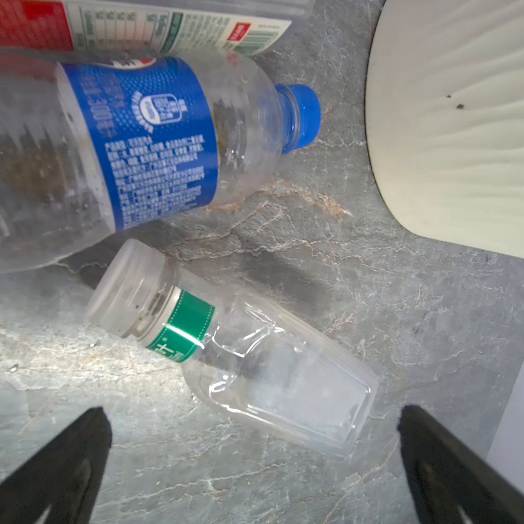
- Does moving the blue label at (x=144, y=108) leftward, as the camera sees it, eat into the gap between it and the small bottle at (x=263, y=368)?
= no
- If a robot misplaced the green label at (x=179, y=339) onto the small bottle at (x=263, y=368)'s location, which direction in the image fixes it, left or right?
= left
- If the two vertical halves of the frame changed places, would the blue label at (x=144, y=108) be found to the right of the centre line?
= yes
- Would a depth camera at this viewpoint give the blue label at (x=144, y=108) a lesser depth reading than the small bottle at (x=263, y=368)?
= yes
- Which side, left or right, should the arm veer to deliberately nudge the green label at (x=179, y=339)?
= left
